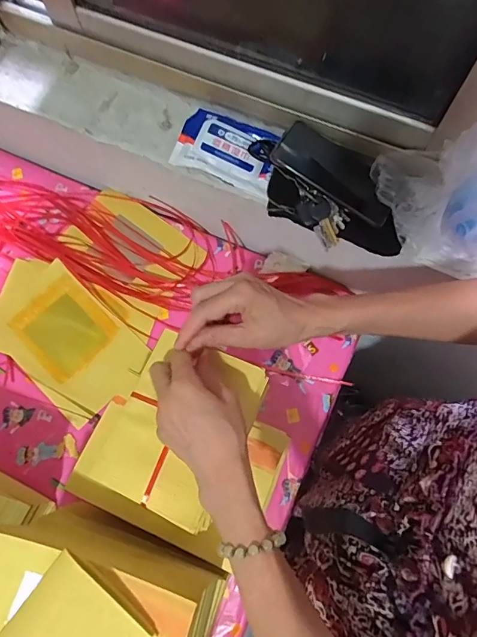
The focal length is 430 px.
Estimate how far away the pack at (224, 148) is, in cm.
61.1
